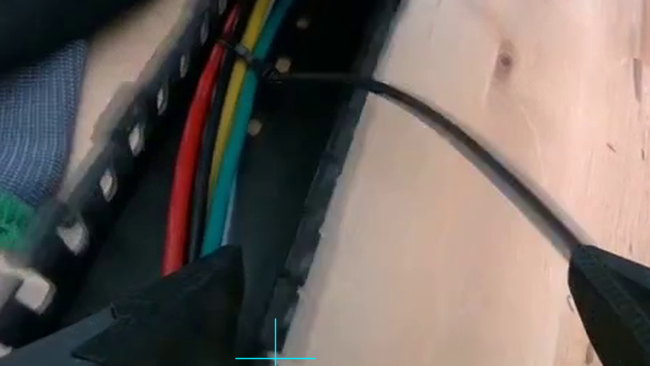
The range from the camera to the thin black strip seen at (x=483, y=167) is 177 mm.
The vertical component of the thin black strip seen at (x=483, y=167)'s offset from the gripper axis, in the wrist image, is 1 mm up.
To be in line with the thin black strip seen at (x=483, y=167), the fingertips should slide 32 mm right.
